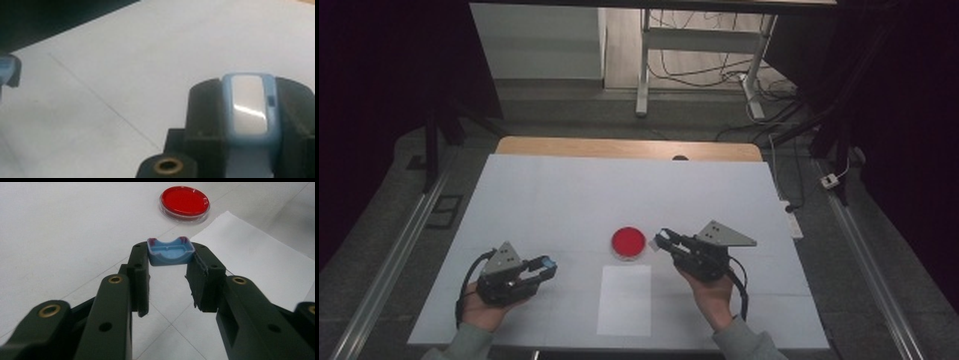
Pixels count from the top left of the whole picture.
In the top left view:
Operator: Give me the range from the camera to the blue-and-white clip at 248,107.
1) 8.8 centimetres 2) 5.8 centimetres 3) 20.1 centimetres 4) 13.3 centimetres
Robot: 1) 8.8 centimetres
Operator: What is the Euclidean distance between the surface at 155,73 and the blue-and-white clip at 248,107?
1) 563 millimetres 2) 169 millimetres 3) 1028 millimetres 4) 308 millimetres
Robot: 4) 308 millimetres
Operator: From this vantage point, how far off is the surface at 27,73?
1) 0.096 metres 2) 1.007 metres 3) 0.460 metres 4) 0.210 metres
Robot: 3) 0.460 metres
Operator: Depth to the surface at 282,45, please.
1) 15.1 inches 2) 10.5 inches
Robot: 1) 15.1 inches
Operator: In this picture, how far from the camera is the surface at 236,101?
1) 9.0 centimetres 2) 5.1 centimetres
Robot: 1) 9.0 centimetres
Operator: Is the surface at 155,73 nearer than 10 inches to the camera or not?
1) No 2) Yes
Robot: 1) No
